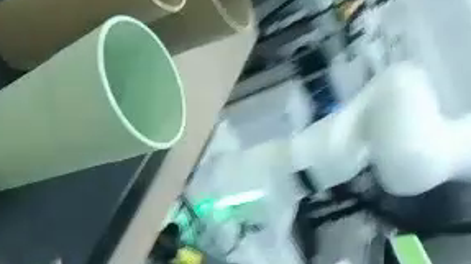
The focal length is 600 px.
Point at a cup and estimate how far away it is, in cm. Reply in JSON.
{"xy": [102, 100], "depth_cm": 32.0}
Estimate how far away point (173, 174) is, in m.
0.659
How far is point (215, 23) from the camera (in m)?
0.506
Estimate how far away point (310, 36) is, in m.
1.797
